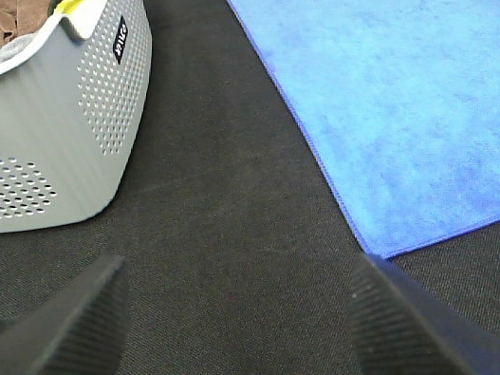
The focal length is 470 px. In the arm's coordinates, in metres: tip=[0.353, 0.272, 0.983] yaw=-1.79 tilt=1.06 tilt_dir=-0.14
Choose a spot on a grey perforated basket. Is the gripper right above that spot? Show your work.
Grey perforated basket: at (79, 129)
Where the gripper would land: below the image
Offset right in the image: about -0.146 m
Offset up in the image: about 0.214 m
Image right, in the arm's axes = (cos(yaw), sin(yaw)) = (cos(-1.79), sin(-1.79)) = (-0.217, -0.976)
Image up, in the arm's axes = (-sin(yaw), cos(yaw)) = (0.976, -0.217)
Move = offset right * image right + offset up * image up = -0.146 * (-0.217, -0.976) + 0.214 * (0.976, -0.217) = (0.241, 0.096) m
Target = tip + move = (0.353, 0.272) + (0.241, 0.096) = (0.594, 0.368) m
Length of the move = sqrt(0.241^2 + 0.096^2) = 0.259 m
Lined up (within 0.02 m)? 0.259 >= 0.02, so no
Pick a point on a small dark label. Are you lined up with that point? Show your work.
Small dark label: at (120, 38)
Where the gripper would land: below the image
Offset right in the image: about -0.135 m
Offset up in the image: about 0.349 m
Image right, in the arm's axes = (cos(yaw), sin(yaw)) = (cos(-1.79), sin(-1.79)) = (-0.217, -0.976)
Image up, in the arm's axes = (-sin(yaw), cos(yaw)) = (0.976, -0.217)
Move = offset right * image right + offset up * image up = -0.135 * (-0.217, -0.976) + 0.349 * (0.976, -0.217) = (0.370, 0.056) m
Target = tip + move = (0.353, 0.272) + (0.370, 0.056) = (0.723, 0.328) m
Length of the move = sqrt(0.370^2 + 0.056^2) = 0.374 m
Lined up (within 0.02 m)? 0.374 >= 0.02, so no
